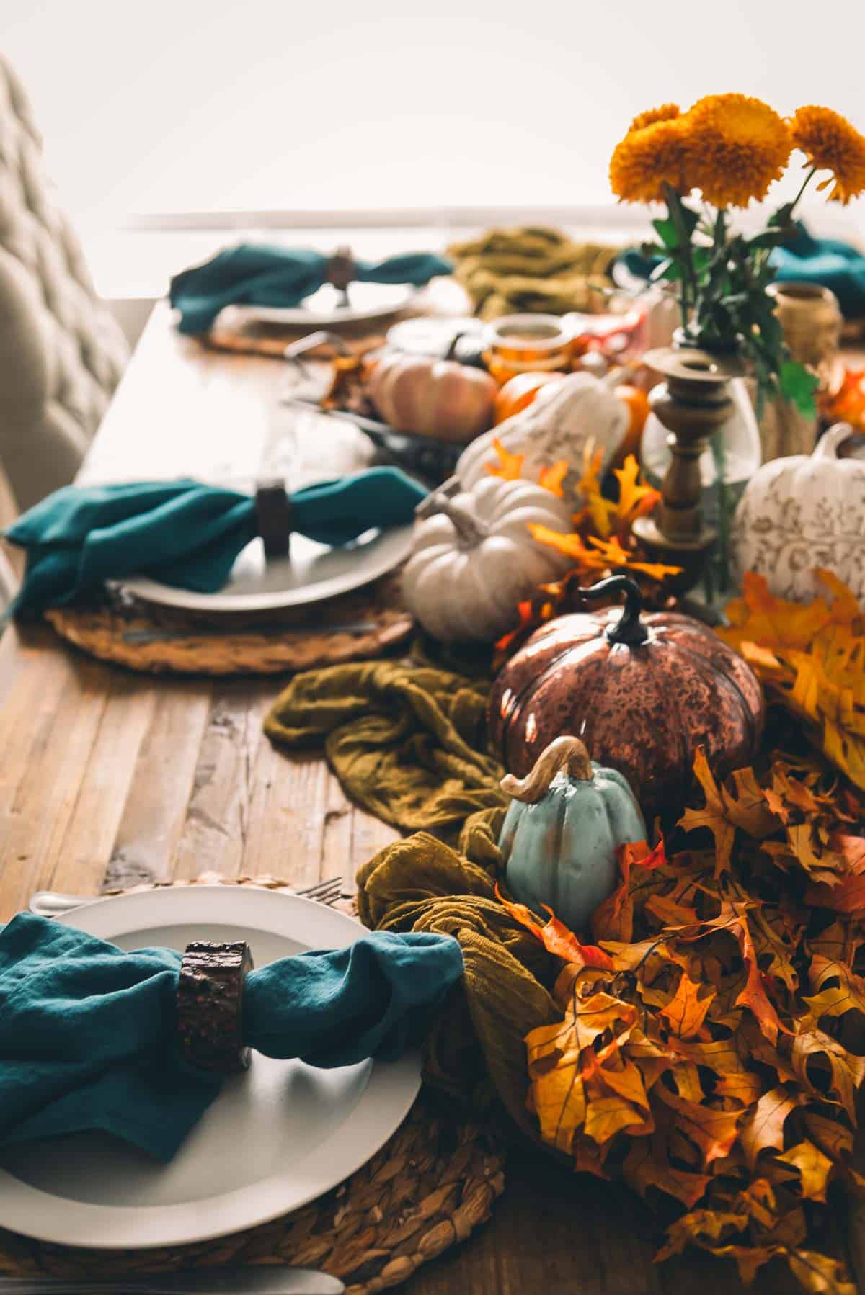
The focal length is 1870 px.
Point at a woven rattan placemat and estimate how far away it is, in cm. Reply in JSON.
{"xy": [240, 634], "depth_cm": 176.6}
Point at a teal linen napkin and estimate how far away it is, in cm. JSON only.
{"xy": [280, 280], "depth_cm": 245.2}
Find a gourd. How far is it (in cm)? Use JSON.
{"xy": [629, 696], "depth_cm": 144.6}
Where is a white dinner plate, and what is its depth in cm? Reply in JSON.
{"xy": [290, 575], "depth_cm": 182.6}
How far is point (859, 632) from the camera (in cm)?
156.5
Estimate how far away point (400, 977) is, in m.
1.246
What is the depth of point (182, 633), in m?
1.770
